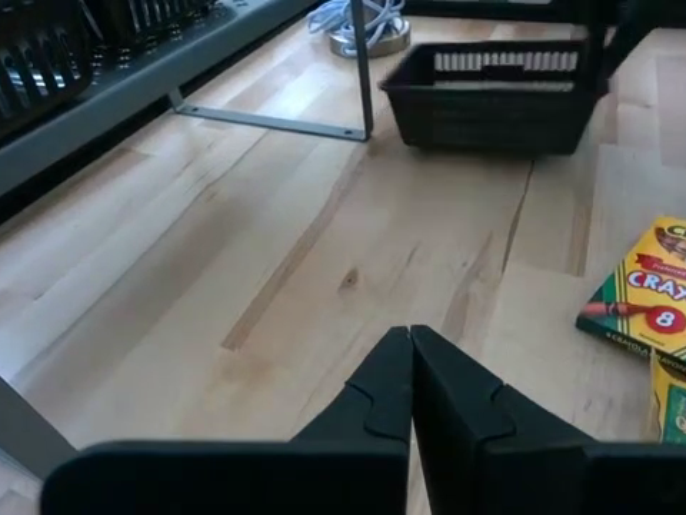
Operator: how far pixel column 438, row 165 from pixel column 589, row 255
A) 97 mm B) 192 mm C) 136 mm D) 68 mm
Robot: C
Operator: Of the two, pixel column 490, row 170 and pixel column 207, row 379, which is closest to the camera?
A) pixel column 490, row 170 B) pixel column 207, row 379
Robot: B
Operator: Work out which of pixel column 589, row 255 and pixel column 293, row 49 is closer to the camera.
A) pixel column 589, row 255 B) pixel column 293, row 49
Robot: A
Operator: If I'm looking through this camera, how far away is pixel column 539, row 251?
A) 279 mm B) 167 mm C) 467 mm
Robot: A
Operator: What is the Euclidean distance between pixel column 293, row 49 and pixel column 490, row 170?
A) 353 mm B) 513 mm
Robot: A
